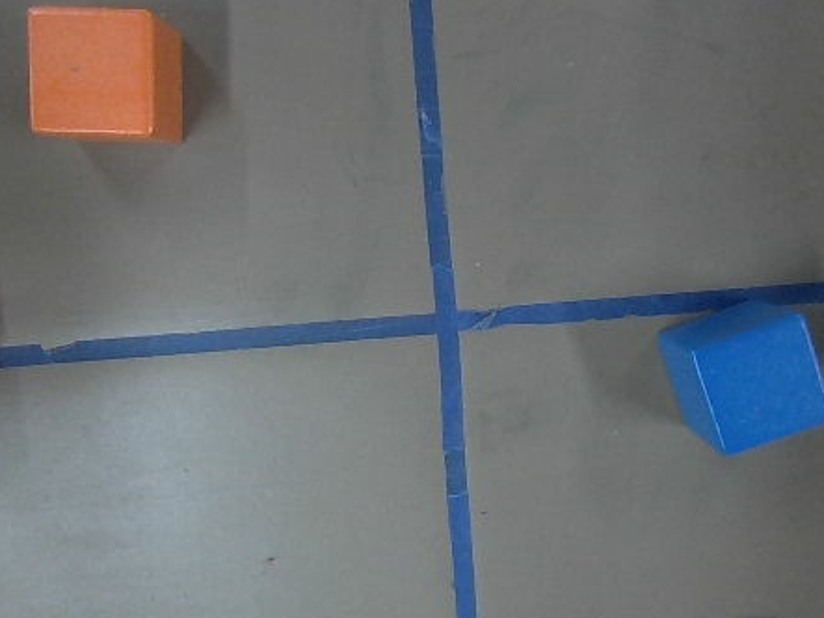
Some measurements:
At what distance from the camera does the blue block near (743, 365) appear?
357 mm.

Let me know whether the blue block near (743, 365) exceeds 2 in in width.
yep

